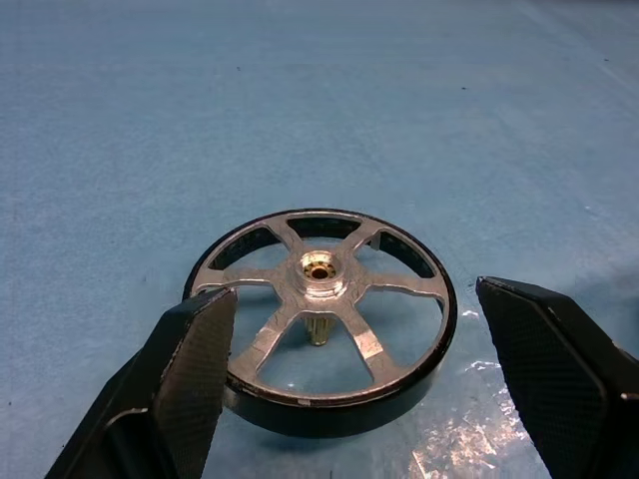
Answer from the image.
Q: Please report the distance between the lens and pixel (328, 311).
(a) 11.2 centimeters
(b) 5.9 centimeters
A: (a)
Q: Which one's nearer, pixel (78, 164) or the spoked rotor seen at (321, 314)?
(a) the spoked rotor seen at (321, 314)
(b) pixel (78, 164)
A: (a)
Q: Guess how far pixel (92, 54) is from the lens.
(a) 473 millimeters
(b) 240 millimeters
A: (b)
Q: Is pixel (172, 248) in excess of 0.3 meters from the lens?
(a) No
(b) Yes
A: (a)
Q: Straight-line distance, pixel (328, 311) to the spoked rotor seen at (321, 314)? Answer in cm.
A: 0.3 centimeters
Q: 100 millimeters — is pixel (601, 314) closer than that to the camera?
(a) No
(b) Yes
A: (a)
